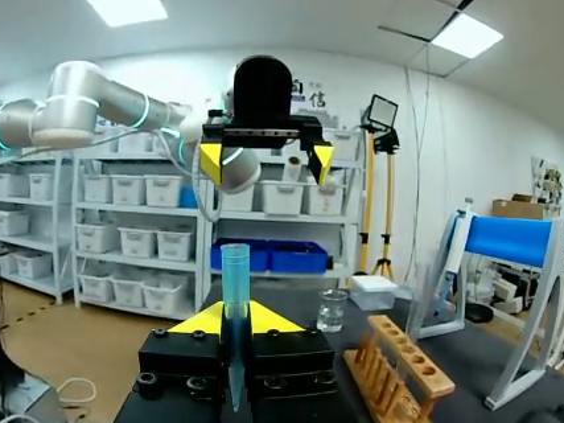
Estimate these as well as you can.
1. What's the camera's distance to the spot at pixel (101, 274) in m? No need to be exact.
2.1
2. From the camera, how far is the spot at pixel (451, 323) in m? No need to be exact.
0.5
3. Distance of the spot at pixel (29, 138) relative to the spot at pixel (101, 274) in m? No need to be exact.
2.2
